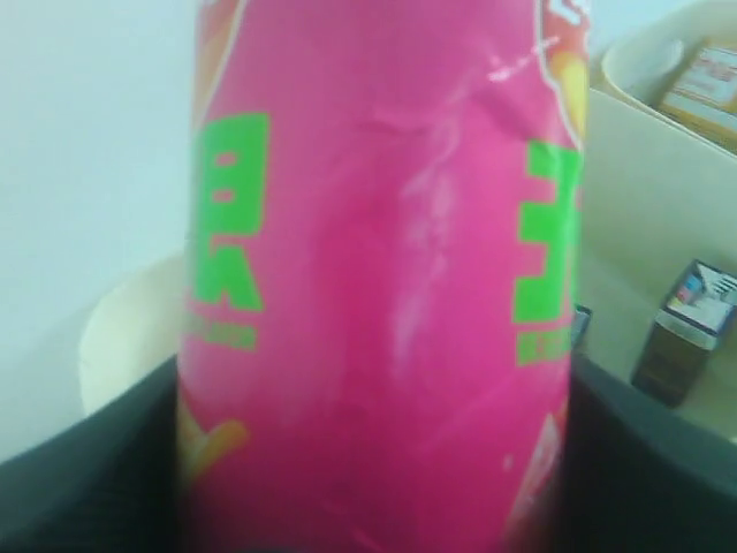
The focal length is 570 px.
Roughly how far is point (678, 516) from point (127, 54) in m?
0.273

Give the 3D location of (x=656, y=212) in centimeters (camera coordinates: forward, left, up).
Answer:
(35.4, -18.0, 2.4)

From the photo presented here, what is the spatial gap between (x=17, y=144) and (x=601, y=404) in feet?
0.894

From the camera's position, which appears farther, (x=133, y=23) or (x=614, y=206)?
(x=614, y=206)

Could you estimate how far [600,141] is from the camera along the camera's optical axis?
14.29 inches

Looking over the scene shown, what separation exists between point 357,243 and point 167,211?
28.0 cm

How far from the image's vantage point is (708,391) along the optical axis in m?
0.377

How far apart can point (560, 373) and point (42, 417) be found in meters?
0.396

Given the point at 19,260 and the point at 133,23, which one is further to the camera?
the point at 19,260

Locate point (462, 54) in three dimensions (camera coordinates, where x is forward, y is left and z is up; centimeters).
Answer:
(7.4, -1.3, 2.6)

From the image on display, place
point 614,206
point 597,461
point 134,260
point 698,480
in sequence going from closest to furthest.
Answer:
point 698,480 < point 597,461 < point 134,260 < point 614,206

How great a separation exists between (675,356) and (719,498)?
323 millimetres

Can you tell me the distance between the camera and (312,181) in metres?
0.072

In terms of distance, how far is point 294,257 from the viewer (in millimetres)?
73

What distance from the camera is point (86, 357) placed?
31.1cm

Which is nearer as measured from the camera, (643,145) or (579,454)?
(579,454)

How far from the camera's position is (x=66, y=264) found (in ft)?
1.044

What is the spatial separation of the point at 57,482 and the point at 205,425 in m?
0.019

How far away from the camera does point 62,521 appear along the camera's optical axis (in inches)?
2.88

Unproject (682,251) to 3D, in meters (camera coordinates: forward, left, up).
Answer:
(0.357, -0.197, -0.001)

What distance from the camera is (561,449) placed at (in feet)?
0.305

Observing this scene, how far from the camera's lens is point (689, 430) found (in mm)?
78

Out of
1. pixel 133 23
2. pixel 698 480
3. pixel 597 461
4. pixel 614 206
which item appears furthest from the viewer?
pixel 614 206
